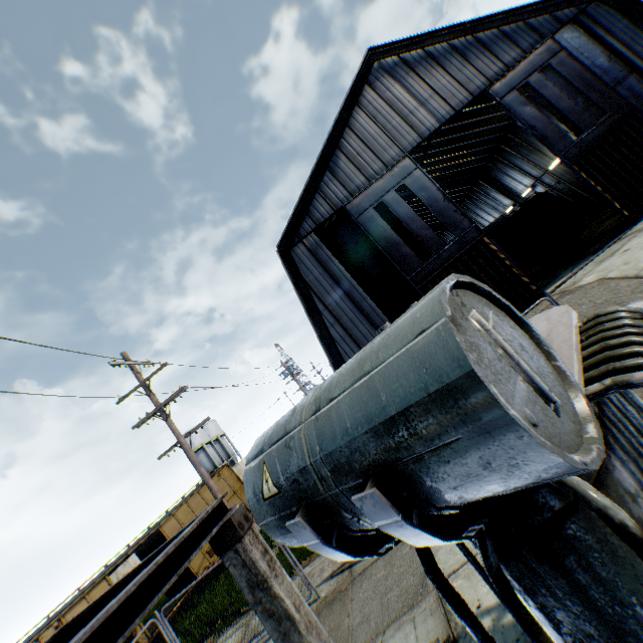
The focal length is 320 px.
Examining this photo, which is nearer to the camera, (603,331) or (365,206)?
(603,331)

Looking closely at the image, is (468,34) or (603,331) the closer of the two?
(603,331)

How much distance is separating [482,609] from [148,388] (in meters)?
11.2

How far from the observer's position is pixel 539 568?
1.84 meters

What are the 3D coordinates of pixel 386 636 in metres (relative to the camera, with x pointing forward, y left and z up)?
(5.46, -1.10, -5.35)

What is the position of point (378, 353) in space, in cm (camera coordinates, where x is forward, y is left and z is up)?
(132, -23, -13)

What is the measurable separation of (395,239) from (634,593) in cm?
1685

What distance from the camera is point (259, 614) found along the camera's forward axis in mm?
3109

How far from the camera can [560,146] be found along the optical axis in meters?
17.0

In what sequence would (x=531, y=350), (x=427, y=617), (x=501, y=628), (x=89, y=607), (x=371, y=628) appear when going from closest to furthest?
1. (x=531, y=350)
2. (x=89, y=607)
3. (x=501, y=628)
4. (x=427, y=617)
5. (x=371, y=628)

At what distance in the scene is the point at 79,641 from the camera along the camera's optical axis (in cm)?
167

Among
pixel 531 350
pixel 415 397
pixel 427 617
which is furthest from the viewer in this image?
pixel 427 617

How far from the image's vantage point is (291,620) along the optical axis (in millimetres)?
3072

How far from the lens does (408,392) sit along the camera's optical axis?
1.13 metres

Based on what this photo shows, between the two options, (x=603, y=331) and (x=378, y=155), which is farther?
(x=378, y=155)

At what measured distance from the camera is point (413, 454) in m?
1.14

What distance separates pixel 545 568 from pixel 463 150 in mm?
35747

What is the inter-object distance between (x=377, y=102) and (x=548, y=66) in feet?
30.9

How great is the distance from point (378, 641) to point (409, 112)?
2204 cm

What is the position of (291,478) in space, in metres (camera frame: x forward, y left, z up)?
(1.66, 0.15, -0.81)

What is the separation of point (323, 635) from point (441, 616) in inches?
118

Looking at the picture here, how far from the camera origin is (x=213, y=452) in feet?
174

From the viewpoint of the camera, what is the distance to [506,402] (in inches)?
39.8
